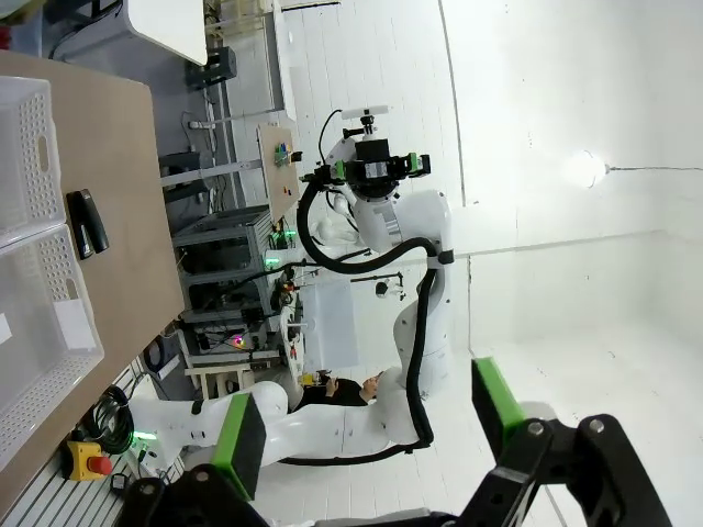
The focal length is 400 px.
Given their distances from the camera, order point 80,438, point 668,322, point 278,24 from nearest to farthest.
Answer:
point 80,438
point 278,24
point 668,322

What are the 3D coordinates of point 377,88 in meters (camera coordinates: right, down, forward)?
(0.251, -1.882, 3.853)

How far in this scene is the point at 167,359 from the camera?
2.384 m

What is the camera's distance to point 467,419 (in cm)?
359.8

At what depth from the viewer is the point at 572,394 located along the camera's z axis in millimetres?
3588

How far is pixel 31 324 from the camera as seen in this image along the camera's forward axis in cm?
43.8

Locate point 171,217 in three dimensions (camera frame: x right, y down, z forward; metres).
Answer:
(-1.258, -0.359, 2.565)

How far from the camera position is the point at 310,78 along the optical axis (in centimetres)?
382.0

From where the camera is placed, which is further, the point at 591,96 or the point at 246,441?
the point at 591,96

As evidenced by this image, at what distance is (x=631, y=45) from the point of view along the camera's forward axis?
3.501 meters

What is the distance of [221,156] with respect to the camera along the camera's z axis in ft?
12.054

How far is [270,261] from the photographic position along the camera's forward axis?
97.93 inches

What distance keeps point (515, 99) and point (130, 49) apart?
3.728 metres

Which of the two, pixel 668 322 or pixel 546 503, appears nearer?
pixel 546 503

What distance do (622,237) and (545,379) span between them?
212.4cm

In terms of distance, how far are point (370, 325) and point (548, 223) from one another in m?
2.404

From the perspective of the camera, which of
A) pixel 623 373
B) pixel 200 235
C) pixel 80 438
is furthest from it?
pixel 623 373

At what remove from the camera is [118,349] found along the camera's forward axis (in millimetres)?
667

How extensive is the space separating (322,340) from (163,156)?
1643mm

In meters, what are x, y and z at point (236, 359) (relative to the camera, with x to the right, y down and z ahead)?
(-0.830, 0.642, 2.720)

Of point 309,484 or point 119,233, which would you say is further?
point 309,484

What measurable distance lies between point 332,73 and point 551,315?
3.910 meters

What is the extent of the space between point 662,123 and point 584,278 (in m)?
2.365
